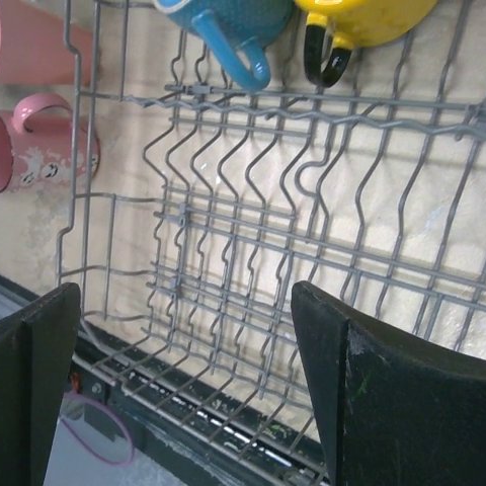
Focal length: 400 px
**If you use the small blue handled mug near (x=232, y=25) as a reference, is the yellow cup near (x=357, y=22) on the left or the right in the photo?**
Right

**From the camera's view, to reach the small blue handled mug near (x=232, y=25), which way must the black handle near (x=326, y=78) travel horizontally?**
Left

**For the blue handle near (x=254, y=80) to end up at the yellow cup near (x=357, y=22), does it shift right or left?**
Right

